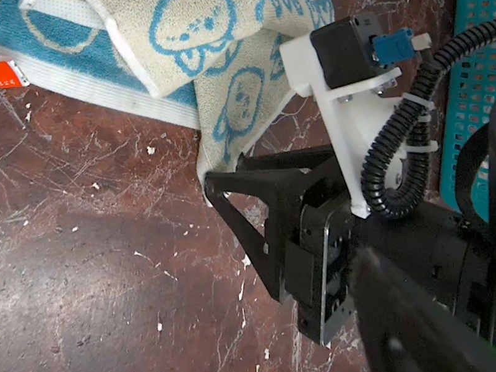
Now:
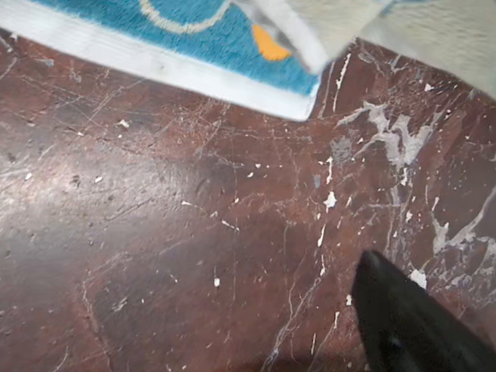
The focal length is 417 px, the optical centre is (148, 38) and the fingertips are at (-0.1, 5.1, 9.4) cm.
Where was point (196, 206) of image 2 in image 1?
[145, 257]
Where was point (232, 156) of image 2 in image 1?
[172, 217]
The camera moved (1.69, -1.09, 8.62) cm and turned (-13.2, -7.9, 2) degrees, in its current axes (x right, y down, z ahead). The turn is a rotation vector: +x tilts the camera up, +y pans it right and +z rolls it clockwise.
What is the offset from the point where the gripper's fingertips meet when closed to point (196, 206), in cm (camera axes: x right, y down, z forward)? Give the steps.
In image 1: (145, 257)
Lens distortion: small, but non-square pixels can throw off triangulation
Estimated depth ≈ 21.1 cm
Right of the camera ≈ 2.4 cm
Down from the camera ≈ 8.0 cm
From the fingertips = (right, down, depth) - fingertips = (2.4, 8.0, 21.1) - (-0.1, 5.1, 9.4) = (2.5, 2.9, 11.7) cm
If I closed now, would that point be between the fingertips? no
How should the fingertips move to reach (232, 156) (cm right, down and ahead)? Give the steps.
In image 1: (172, 217)
Lens distortion: small, but non-square pixels can throw off triangulation
Estimated depth ≈ 21.3 cm
Right of the camera ≈ 4.3 cm
Down from the camera ≈ 5.6 cm
From the fingertips = (right, down, depth) - fingertips = (4.3, 5.6, 21.3) - (-0.1, 5.1, 9.4) = (4.4, 0.5, 11.9) cm
If I closed now, would that point be between the fingertips? no
